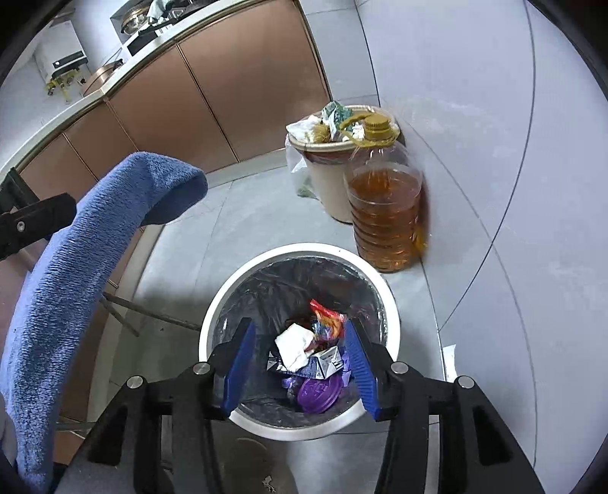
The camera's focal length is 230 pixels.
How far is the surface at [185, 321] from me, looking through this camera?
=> 24.8 inches.
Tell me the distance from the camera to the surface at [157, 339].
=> 24.8 inches.
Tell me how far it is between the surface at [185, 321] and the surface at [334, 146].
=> 24.4 inches.
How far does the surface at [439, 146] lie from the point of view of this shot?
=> 10.8 inches.
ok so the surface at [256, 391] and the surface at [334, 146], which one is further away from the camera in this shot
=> The surface at [334, 146].
